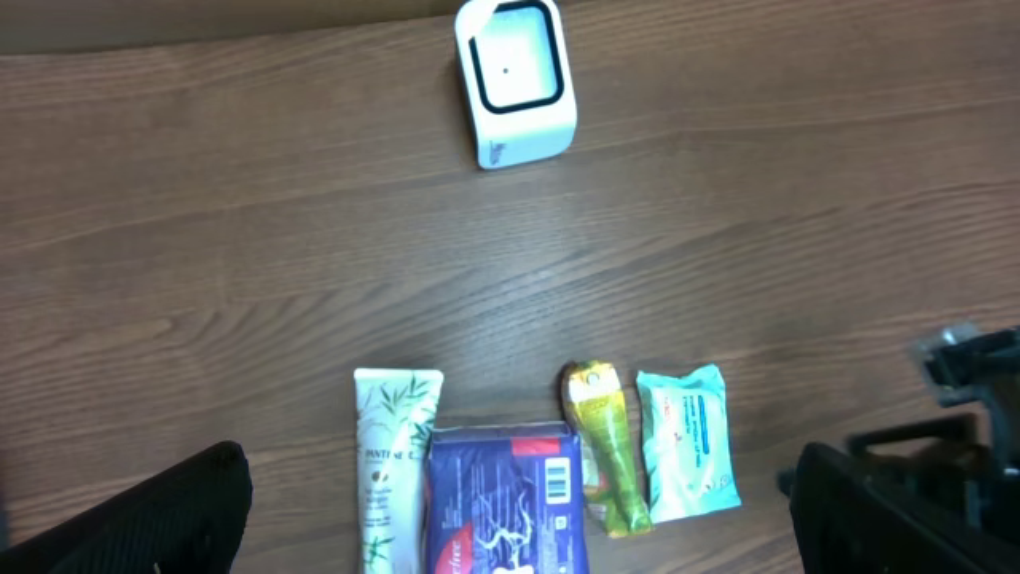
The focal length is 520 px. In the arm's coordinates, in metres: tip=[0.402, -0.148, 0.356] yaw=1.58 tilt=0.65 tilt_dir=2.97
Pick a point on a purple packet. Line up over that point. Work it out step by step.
Purple packet: pixel (504, 469)
Where the gripper would land: (454, 402)
Offset right in the picture ≈ 0.038 m
Offset up in the picture ≈ -0.047 m
Picture right, in the arm's axes = (cos(yaw), sin(yaw)) = (cos(1.58), sin(1.58)) = (-0.009, 1.000)
Picture up, in the arm's axes = (-sin(yaw), cos(yaw)) = (-1.000, -0.009)
Move = offset right × picture right + offset up × picture up = 0.038 × (-0.009, 1.000) + (-0.047) × (-1.000, -0.009) = (0.047, 0.038) m
Target = tip + move = (0.402, -0.148) + (0.047, 0.038) = (0.449, -0.110) m
Distance to move = √(0.047² + 0.038²) = 0.060 m
Lined up before the move (within 0.02 m)? 0.060 ≥ 0.02, so no
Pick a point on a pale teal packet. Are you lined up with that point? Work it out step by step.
Pale teal packet: pixel (686, 429)
Where the gripper would land: (454, 402)
Offset right in the picture ≈ 0.194 m
Offset up in the picture ≈ -0.021 m
Picture right, in the arm's axes = (cos(yaw), sin(yaw)) = (cos(1.58), sin(1.58)) = (-0.009, 1.000)
Picture up, in the arm's axes = (-sin(yaw), cos(yaw)) = (-1.000, -0.009)
Move = offset right × picture right + offset up × picture up = 0.194 × (-0.009, 1.000) + (-0.021) × (-1.000, -0.009) = (0.019, 0.194) m
Target = tip + move = (0.402, -0.148) + (0.019, 0.194) = (0.421, 0.046) m
Distance to move = √(0.019² + 0.194²) = 0.195 m
Lined up (within 0.02 m)? 0.195 ≥ 0.02, so no
